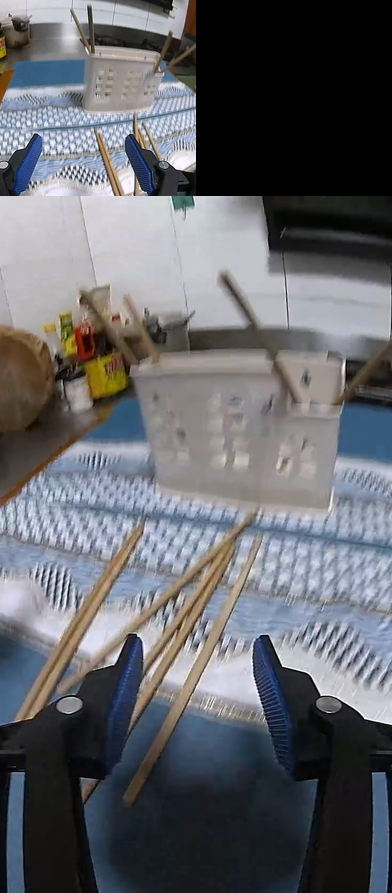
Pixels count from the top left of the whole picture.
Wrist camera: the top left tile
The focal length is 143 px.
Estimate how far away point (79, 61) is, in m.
0.548
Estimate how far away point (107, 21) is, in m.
0.982
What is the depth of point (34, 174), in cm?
20.7
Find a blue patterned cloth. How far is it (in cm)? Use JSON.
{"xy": [47, 116], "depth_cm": 31.4}
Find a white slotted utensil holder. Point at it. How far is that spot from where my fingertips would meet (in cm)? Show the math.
Where the fingertips would meet: pixel (83, 136), depth ≈ 13.1 cm
White slotted utensil holder: pixel (121, 83), depth ≈ 29.4 cm
Ahead = object depth - fingertip depth = 29.4 - 13.1 = 16.3 cm
Right of the fingertips ≈ 8.1 cm
Down from the fingertips ≈ -6.7 cm
Distance = sqrt(ahead^2 + right^2 + down^2) = sqrt(16.3^2 + 8.1^2 + (-6.7)^2) = 19.4 cm
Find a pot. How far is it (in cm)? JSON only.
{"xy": [18, 30], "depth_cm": 64.3}
